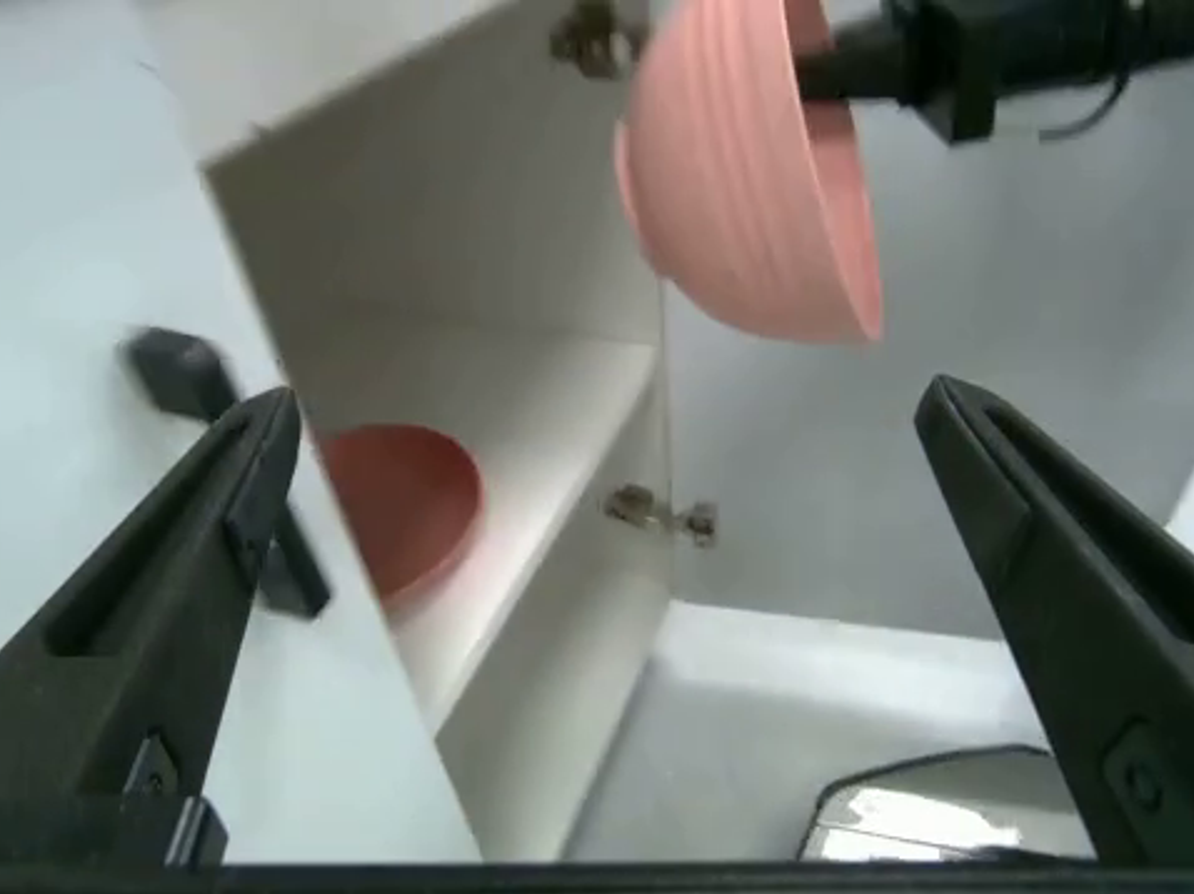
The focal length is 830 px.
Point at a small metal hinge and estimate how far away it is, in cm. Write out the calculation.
Pixel: (635, 508)
Edges: (610, 495), (717, 529)
Apparent size = sqrt((717 - 610)**2 + (529 - 495)**2) = 112 px
Actual size ~ 10.2 cm
Depth = focal length * actual size / apparent size = 830 * 10.2 / 112 = 75.6 cm
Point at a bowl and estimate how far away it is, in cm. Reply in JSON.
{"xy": [405, 478], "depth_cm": 54.6}
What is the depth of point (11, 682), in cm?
7.3
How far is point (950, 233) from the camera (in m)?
0.55
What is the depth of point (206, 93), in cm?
22.1
